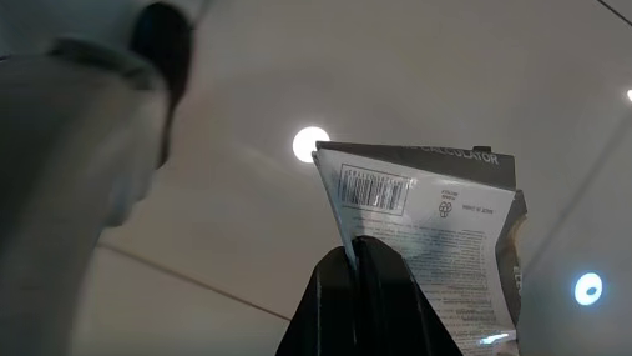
Hey, the place where the barcode near [365, 189] is: how would the printed plastic wrapper near [449, 207] have to move to get there, in the camera's left/right, up/down and forward/back? (Unit: centimetres) left: 2.6, up: 0.6, back: 1.3
Is the barcode near [365, 189] too wide for the jaws at an opening of 3 cm? (Y/N) N
